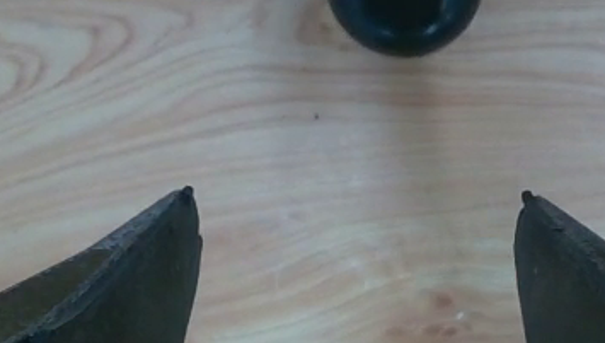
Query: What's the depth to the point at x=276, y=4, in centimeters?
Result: 20.2 centimeters
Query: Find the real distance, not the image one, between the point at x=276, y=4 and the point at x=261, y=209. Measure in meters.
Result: 0.063 meters
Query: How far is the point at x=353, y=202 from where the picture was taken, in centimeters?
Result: 22.2 centimeters
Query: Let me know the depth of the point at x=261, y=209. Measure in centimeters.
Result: 22.8 centimeters
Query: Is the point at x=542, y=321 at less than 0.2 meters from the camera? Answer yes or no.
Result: yes
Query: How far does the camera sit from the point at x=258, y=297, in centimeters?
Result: 24.1 centimeters
